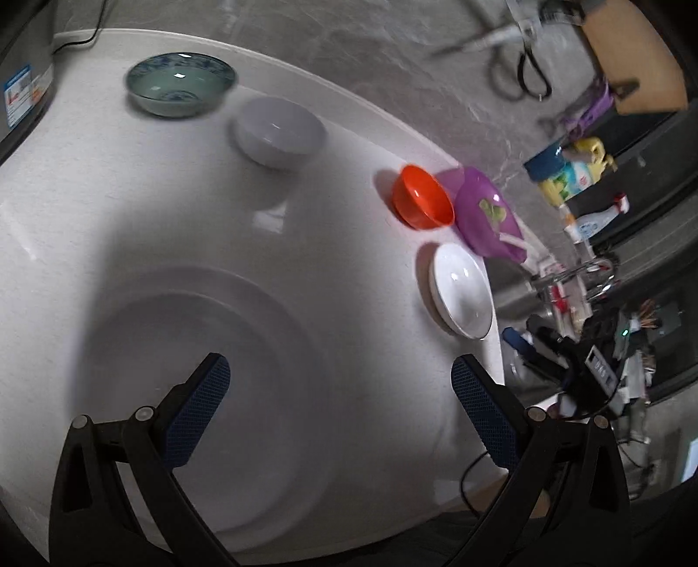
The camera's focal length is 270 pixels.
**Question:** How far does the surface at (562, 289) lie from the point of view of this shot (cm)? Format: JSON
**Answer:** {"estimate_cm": 87.3}

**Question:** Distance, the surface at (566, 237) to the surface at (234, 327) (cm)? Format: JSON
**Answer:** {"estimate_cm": 107.5}

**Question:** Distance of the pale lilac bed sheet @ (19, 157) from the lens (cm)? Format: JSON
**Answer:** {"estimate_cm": null}

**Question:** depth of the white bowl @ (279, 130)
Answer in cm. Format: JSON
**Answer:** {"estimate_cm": 30.5}

